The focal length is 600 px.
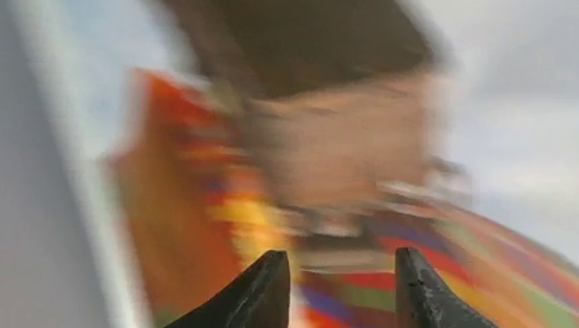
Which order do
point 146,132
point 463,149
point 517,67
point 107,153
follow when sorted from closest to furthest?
1. point 517,67
2. point 463,149
3. point 146,132
4. point 107,153

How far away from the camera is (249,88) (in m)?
0.226

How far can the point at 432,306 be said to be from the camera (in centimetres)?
9.9

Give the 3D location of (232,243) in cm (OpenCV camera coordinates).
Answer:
(-2.4, 3.5, 27.1)

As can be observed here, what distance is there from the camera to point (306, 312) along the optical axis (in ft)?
0.865

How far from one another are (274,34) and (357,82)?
3.4 cm

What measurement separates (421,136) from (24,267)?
221 millimetres

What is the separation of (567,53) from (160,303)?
0.797 ft

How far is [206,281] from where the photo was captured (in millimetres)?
294

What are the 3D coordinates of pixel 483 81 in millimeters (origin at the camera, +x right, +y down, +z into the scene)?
(59, -25, 175)

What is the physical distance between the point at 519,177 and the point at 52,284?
0.251 metres

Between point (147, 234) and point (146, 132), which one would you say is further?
point (147, 234)

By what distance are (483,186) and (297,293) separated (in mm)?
105

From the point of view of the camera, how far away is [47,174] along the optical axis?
32.1 cm

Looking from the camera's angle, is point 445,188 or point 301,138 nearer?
point 445,188

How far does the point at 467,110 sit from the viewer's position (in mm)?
182

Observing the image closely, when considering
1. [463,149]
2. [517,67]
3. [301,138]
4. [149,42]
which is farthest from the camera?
[149,42]

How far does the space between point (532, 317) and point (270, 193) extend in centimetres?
11.1

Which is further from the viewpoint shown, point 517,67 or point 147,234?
point 147,234

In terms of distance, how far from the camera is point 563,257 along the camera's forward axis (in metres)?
0.186

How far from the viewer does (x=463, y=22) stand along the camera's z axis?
171mm

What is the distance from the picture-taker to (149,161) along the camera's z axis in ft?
0.908

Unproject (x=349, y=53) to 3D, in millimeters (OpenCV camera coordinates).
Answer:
(20, -36, 196)
